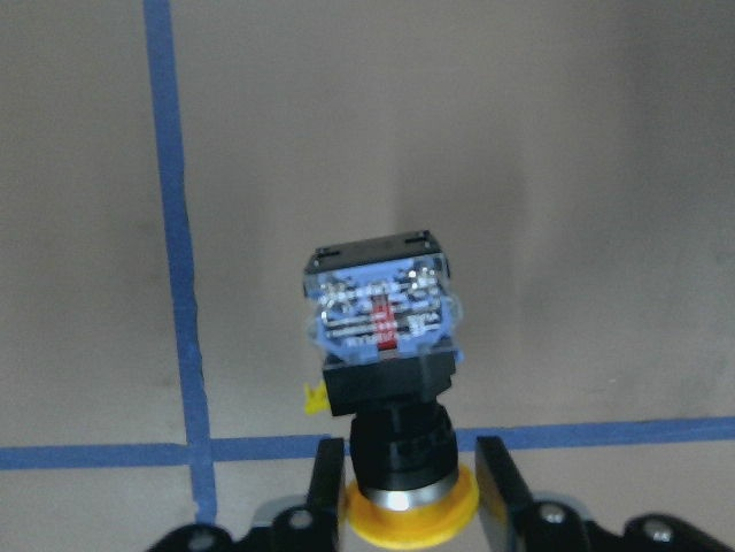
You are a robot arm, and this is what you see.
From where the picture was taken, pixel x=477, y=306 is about 8.2 inches away.
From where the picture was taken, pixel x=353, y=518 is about 5.5 inches away.
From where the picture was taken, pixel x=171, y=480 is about 8.7 inches away.
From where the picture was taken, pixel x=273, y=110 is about 7.8 inches away.
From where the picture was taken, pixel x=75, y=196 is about 8.0 inches away.
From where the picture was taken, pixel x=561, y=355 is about 8.2 inches away.
